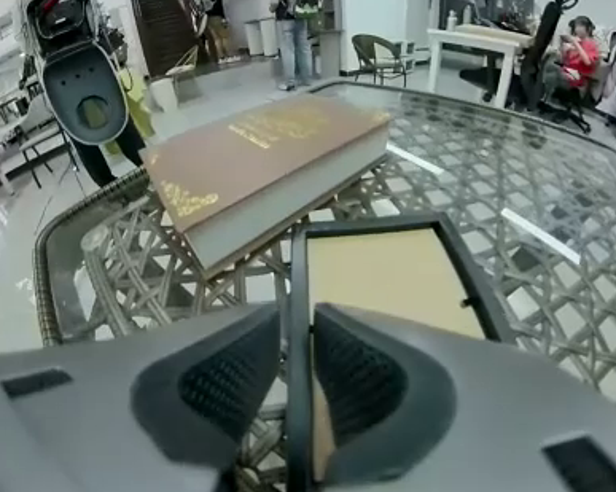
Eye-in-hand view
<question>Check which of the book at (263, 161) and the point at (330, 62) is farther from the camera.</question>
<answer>Looks like the point at (330, 62).</answer>
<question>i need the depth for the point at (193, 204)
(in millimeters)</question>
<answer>131 millimeters or so.</answer>
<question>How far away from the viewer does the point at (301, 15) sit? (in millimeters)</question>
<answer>Approximately 1832 millimeters.</answer>
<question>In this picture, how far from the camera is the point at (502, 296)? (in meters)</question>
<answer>Roughly 0.140 meters from the viewpoint.</answer>
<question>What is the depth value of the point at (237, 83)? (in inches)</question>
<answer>116.4 inches or so.</answer>
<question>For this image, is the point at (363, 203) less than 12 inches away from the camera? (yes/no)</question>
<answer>Yes.</answer>
